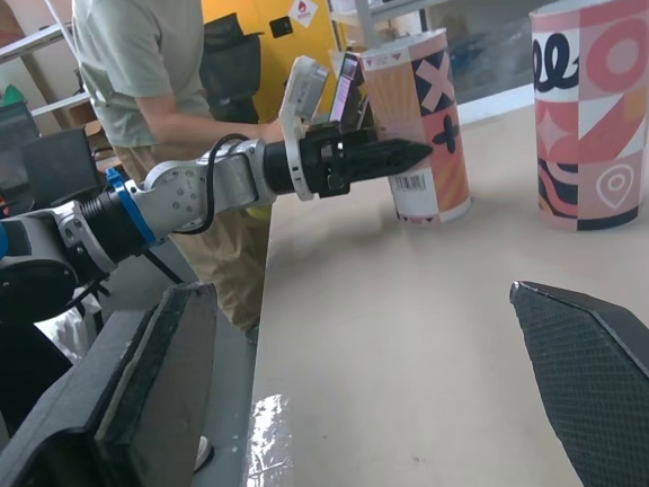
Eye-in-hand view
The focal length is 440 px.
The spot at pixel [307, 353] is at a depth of 0.28 meters.
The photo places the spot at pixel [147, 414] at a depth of 0.06 meters.
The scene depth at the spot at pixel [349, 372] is 0.25 meters.
